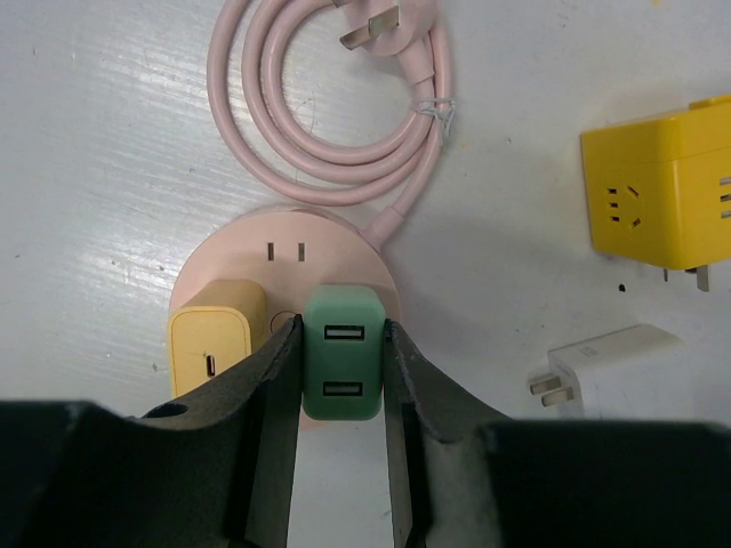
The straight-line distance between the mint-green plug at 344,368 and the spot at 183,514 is 9 cm.
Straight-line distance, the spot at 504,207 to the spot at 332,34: 11 cm.
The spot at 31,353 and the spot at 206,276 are 11 cm apart.
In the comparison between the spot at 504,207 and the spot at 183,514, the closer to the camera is the spot at 183,514.
